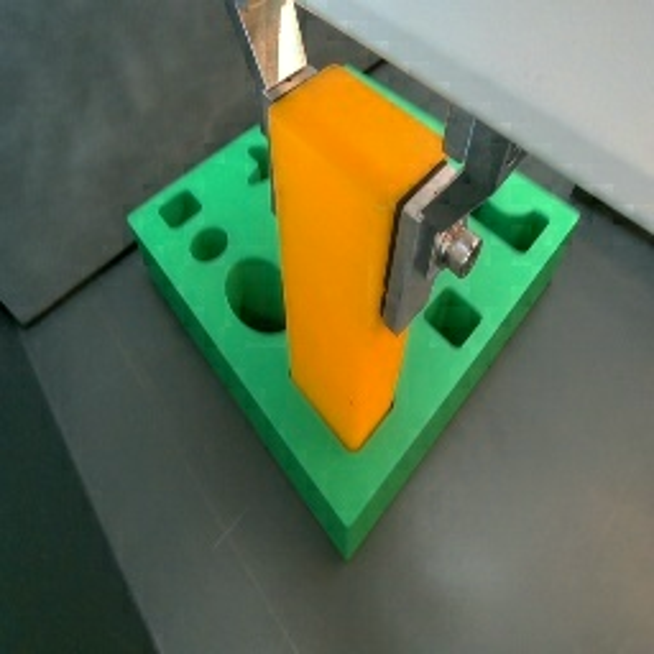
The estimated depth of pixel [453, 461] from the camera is 245 mm.
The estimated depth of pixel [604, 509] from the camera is 227 mm.
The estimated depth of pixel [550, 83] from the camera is 61 mm.
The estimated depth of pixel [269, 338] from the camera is 234 mm.
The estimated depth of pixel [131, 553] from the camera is 229 mm.
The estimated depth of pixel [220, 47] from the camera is 375 mm.
